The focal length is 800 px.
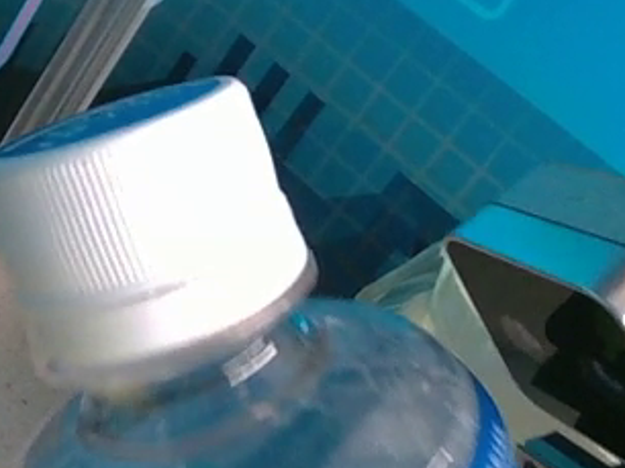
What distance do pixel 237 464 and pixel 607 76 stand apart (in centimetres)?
60.2

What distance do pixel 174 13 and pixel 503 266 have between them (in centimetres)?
67.7

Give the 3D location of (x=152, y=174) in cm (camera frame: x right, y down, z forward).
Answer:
(-1.6, -0.6, 7.8)

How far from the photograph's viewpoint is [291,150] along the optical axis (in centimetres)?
71.5

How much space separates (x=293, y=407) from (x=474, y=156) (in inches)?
23.40

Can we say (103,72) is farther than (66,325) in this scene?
Yes

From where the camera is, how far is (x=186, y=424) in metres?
0.084

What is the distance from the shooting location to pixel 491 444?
0.088m

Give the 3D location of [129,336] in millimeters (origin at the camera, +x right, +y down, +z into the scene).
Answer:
(-18, 10, 79)

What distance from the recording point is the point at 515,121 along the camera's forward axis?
2.110 ft

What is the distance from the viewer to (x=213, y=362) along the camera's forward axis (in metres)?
0.084

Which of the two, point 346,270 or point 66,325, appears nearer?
point 66,325

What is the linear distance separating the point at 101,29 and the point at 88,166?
0.720 metres

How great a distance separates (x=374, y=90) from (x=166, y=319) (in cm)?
62.2

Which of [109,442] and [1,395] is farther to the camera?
[1,395]

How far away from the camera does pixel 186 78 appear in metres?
0.748

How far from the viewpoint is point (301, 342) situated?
9.0 cm

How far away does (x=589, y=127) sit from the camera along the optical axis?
2.044ft

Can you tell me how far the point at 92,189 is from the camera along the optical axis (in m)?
0.077

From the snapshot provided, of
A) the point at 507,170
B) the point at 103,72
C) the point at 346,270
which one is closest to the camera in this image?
the point at 507,170

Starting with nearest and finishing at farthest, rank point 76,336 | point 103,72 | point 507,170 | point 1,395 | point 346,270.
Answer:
point 76,336, point 1,395, point 507,170, point 346,270, point 103,72

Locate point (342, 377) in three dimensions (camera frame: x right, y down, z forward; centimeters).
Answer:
(0.3, 1.6, 8.8)
